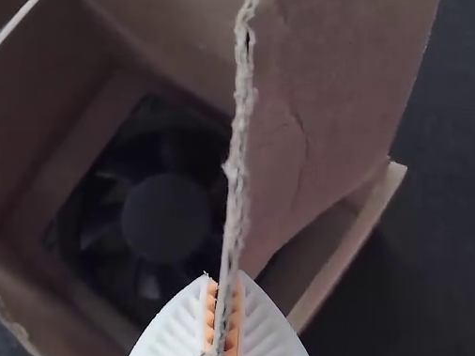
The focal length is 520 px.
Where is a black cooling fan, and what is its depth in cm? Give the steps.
Position in the image: (159, 218)
Edges: (103, 293), (223, 126)
Apparent span = √((223 - 103)² + (293 - 126)²) = 206 px
Real span ≈ 10.4 cm
Depth = focal length × real span / apparent span = 520 × 10.4 / 206 = 26.3 cm
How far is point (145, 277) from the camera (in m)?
0.250
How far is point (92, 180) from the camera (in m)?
0.259
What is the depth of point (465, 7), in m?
0.265
